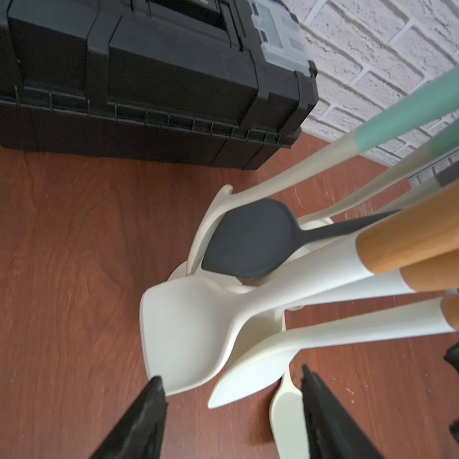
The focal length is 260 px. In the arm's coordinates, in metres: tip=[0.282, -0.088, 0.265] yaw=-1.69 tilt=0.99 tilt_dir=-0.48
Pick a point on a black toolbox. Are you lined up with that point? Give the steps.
Black toolbox: pixel (122, 80)
Spot straight below the gripper: (134, 370)
Gap right in the picture ≈ -0.069 m
Gap up in the picture ≈ 0.250 m
Picture right, in the arm's axes = (cos(yaw), sin(yaw)) = (cos(-1.69), sin(-1.69)) = (-0.119, -0.993)
Picture up, in the arm's axes = (-sin(yaw), cos(yaw)) = (0.993, -0.119)
Move = gap right × picture right + gap up × picture up = -0.069 × (-0.119, -0.993) + 0.250 × (0.993, -0.119) = (0.256, 0.039) m
New position = tip + move = (0.282, -0.088) + (0.256, 0.039) = (0.538, -0.049) m
Length of the move = √(0.256² + 0.039²) = 0.259 m
Lined up (within 0.02 m)? 0.259 ≥ 0.02, so no
